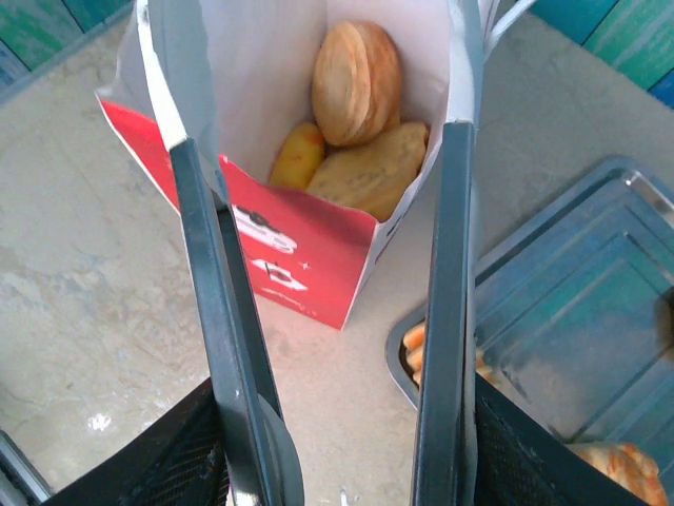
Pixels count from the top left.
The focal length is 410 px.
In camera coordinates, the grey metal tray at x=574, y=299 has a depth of 40.0 centimetres.
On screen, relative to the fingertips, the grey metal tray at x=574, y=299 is higher.
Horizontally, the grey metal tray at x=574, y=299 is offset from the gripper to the right.
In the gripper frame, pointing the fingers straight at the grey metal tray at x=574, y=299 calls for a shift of 22.7 centimetres to the right and 15.5 centimetres down.
